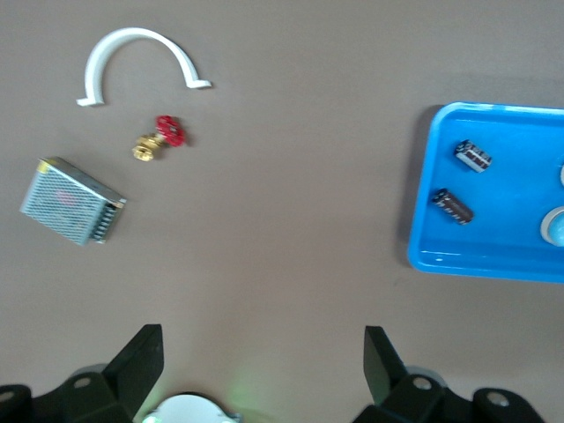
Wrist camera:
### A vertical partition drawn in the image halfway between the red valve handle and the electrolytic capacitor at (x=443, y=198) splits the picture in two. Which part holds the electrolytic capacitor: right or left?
right

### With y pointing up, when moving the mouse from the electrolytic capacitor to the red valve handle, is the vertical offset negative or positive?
positive

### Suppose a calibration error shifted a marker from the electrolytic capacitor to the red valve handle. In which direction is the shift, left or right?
left

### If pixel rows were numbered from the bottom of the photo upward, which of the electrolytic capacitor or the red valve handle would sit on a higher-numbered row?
the red valve handle

